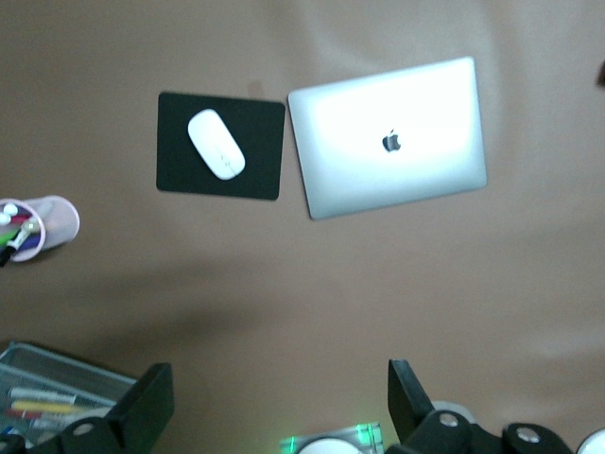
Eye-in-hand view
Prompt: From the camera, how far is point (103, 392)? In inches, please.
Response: 24.6 inches.

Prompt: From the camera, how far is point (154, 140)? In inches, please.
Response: 23.7 inches.

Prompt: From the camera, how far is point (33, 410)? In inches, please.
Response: 24.3 inches.

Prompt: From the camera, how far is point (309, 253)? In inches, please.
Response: 25.1 inches.

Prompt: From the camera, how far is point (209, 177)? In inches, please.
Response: 24.2 inches.

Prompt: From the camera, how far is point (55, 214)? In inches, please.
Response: 23.1 inches.

